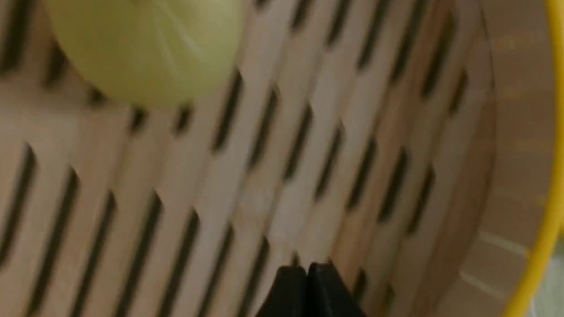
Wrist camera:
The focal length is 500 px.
The distance between the lens and point <536, 44> is 18.6 centimeters.
Between point <536, 44> and point <328, 229>, the distance is 10.2 centimeters.
Seen from the camera, point <172, 287> lies at a depth of 17.8 centimeters.
Going straight from point <176, 284> to point <172, 287> covers 0.2 centimeters.
From the viewpoint of this photo, point <328, 229> is 19.6 centimeters away.
